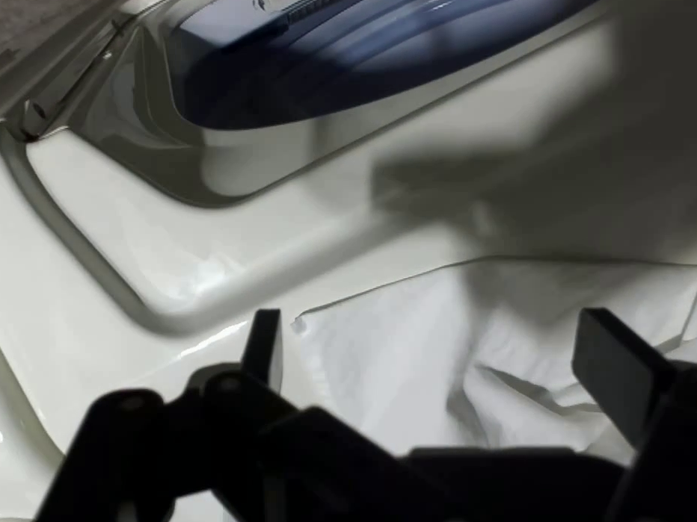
Find the depth of the cloth at (534, 318).
1: 58.5 cm
2: 16.5 cm
3: 31.1 cm
3: 31.1 cm

I need to know: is the spot at pixel (75, 89) over 90 cm from the camera?
1: No
2: Yes
1: No

Q: distance between the cloth at (534, 318) and the spot at pixel (390, 258)?
1: 9.4 cm
2: 57.3 cm
3: 17.2 cm
4: 31.4 cm
1: 9.4 cm

Would you say the spot at pixel (390, 258) lies more than 50 cm from where the camera is?
1: Yes
2: No
2: No

